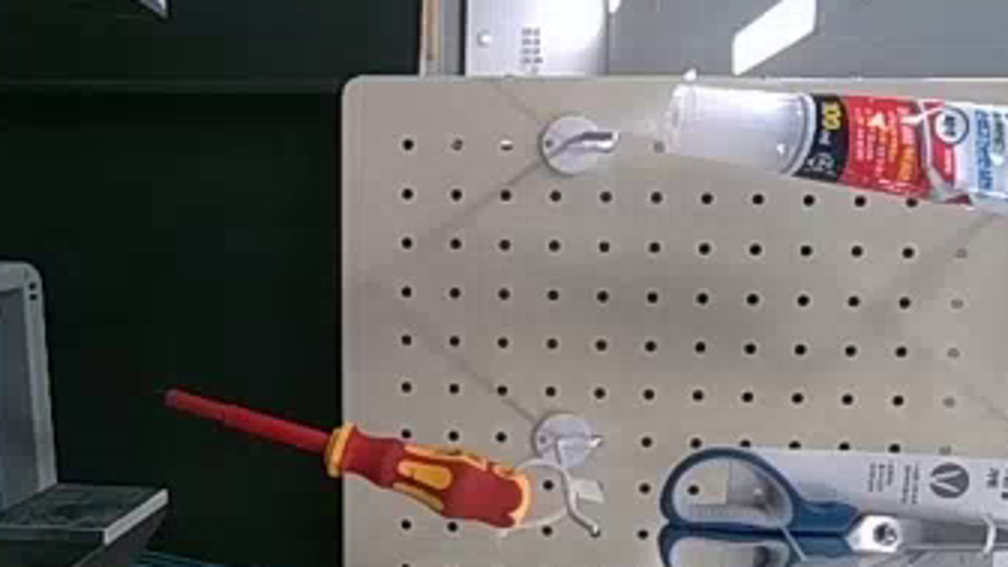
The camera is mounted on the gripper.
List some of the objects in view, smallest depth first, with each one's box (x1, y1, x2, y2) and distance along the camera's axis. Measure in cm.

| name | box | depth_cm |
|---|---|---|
| red yellow screwdriver | [165, 390, 531, 528] | 30.8 |
| white pegboard hook | [540, 117, 618, 177] | 37.1 |
| white pegboard hook | [534, 414, 603, 471] | 38.3 |

